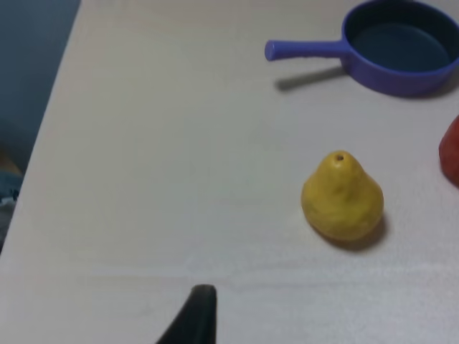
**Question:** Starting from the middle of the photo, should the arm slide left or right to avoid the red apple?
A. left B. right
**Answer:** A

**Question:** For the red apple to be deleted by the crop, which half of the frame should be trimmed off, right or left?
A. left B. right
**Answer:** B

